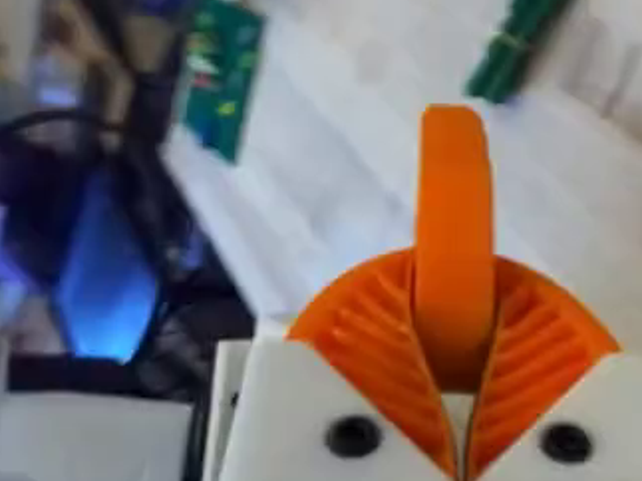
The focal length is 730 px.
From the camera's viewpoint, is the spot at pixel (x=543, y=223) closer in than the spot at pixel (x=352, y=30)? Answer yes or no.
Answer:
Yes.
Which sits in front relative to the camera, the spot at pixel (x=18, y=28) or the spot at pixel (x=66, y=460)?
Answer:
spot at pixel (x=66, y=460)
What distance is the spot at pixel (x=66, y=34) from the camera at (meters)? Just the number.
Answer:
1.823
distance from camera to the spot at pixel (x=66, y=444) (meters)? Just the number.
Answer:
0.357
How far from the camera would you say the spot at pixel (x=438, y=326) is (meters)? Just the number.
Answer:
0.157
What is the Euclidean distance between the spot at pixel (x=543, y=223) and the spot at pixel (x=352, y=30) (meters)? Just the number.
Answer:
0.277
